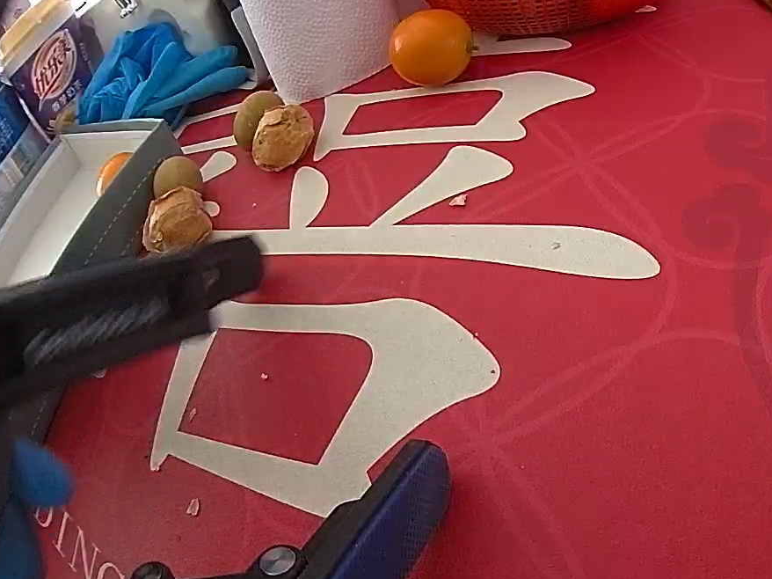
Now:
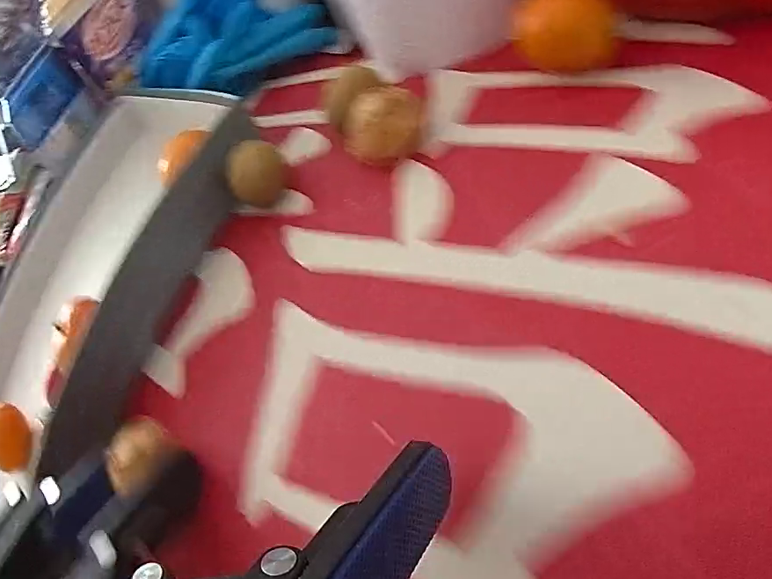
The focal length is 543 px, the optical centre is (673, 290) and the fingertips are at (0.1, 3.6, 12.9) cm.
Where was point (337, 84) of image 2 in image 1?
[245, 107]
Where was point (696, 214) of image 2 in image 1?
[529, 181]
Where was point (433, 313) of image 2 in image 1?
[310, 281]
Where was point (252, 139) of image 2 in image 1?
[175, 156]
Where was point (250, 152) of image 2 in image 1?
[172, 168]
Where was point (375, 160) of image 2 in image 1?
[272, 166]
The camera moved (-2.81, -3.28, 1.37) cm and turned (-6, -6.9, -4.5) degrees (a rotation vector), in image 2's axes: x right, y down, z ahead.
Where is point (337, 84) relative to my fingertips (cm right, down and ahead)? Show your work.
In image 1: (245, 107)
Lens distortion: too large to triangulate
Depth by eye ≈ 16.5 cm
Right of the camera ≈ -12.6 cm
Down from the camera ≈ -7.7 cm
Offset = (right, down, depth) − fingertips = (-12.6, -7.7, 16.5) − (0.1, 3.6, 12.9) = (-12.7, -11.3, 3.6) cm
Between the fingers? no
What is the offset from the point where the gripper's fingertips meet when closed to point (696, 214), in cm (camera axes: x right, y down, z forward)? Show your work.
In image 1: (529, 181)
Lens distortion: small
With the camera's turn undone = (529, 181) rotated by (6, 6.9, 4.5) degrees = (605, 115)
Shift in y = 115 − 214 = -99 px
Pixels from centre = 115 − 290 = -175 px
Depth = (focal length × move down − pixels from centre × move ahead) / shift = (543 × (-3.28) − (-175) × 1.37) / (-99) = (-1781.04 − (-239.75)) / (-99) = -1541.29 / (-99) = 15.6 cm
Right of the camera = (x − centre x) × depth / focal length = (696 − 673) × 15.6 / 543 = 0.7 cm
Down from the camera = (y − centre y) × depth / focal length = (214 − 290) × 15.6 / 543 = -2.2 cm
Offset = (right, down, depth) − fingertips = (0.7, -2.2, 15.6) − (0.1, 3.6, 12.9) = (0.6, -5.8, 2.7) cm
Between the fingers? no
